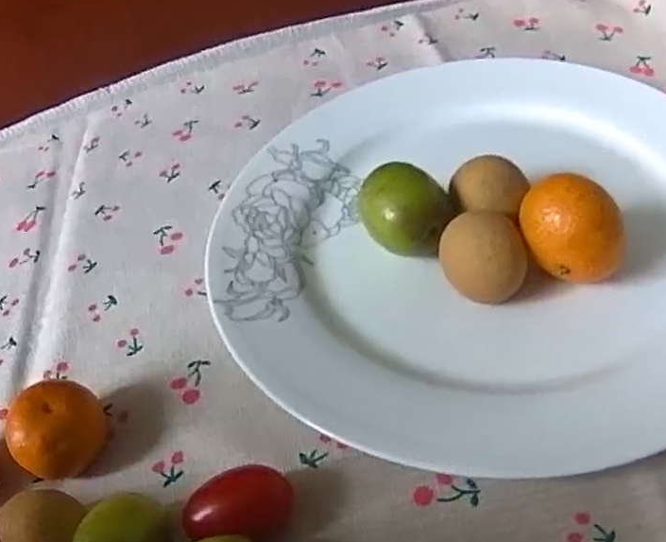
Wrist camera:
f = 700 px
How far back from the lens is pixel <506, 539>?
16.6 centimeters

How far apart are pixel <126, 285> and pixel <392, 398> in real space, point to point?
12.8 centimeters

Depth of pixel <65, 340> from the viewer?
25.4 centimeters

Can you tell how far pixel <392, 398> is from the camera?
19.3 centimeters

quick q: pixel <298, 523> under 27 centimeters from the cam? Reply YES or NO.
YES

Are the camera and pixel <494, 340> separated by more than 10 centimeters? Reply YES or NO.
YES

